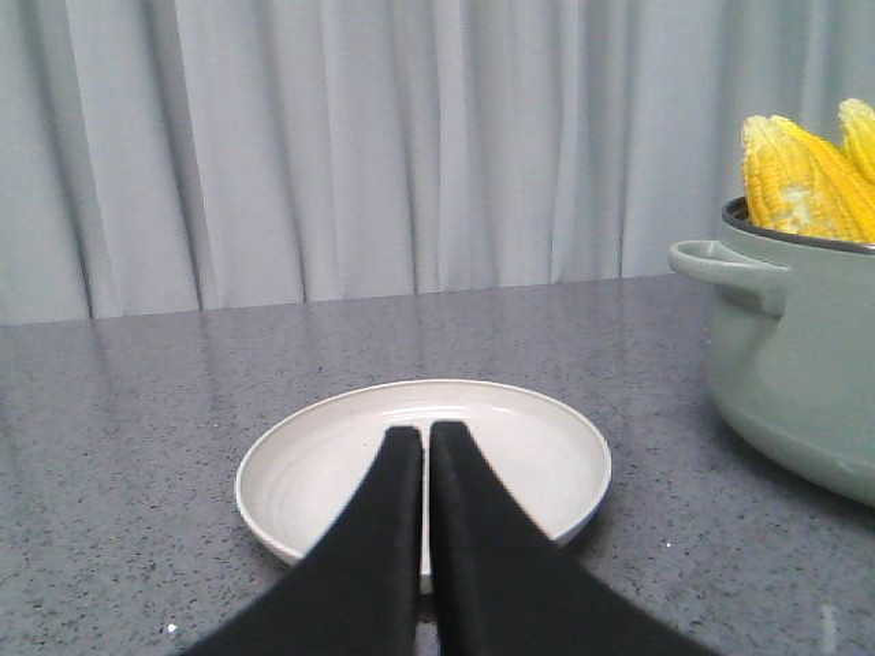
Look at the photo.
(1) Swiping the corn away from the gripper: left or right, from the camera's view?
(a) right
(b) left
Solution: (a)
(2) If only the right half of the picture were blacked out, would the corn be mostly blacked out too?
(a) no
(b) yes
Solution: (b)
